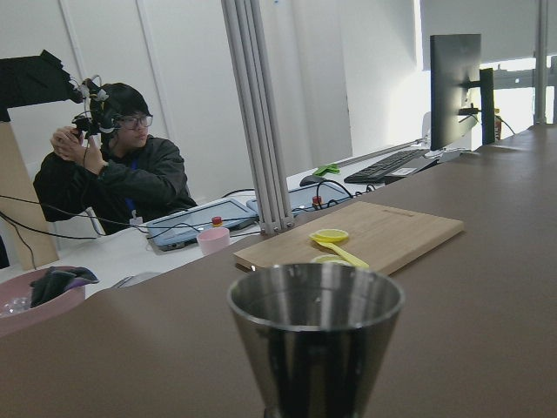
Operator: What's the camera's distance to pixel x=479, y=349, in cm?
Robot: About 42.0 cm
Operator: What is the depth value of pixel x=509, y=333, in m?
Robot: About 0.437 m
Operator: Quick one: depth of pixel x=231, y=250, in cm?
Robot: About 76.4 cm
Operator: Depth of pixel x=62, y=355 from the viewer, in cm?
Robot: About 51.5 cm
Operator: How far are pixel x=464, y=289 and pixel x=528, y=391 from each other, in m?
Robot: About 0.181 m
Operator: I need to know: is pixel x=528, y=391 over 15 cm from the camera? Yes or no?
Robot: Yes
